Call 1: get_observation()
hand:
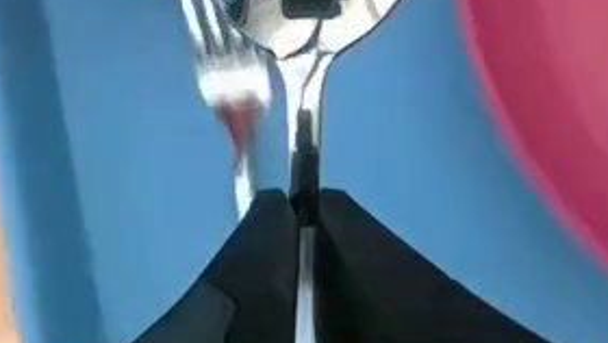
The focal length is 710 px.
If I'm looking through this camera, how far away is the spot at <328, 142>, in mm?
260 mm.
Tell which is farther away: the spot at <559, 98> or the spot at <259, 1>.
The spot at <559, 98>.
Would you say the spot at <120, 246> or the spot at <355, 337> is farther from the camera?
The spot at <120, 246>.
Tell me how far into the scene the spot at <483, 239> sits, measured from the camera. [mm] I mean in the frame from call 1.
248 mm.
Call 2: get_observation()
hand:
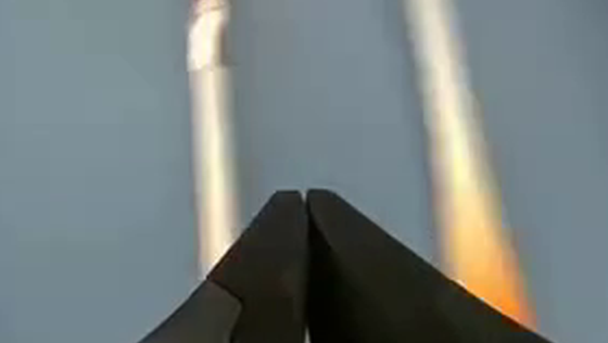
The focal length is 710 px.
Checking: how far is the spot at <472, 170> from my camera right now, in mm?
144 mm.
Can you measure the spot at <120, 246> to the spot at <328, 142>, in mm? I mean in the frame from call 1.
89 mm.
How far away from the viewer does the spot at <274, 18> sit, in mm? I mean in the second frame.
148 mm.
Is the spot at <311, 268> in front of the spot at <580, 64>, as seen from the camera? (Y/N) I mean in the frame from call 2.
Y.
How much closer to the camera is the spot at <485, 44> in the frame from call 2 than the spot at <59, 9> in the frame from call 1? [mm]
132 mm.
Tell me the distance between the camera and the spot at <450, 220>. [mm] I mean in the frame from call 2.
147 mm.
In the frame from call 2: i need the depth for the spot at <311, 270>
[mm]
88 mm.
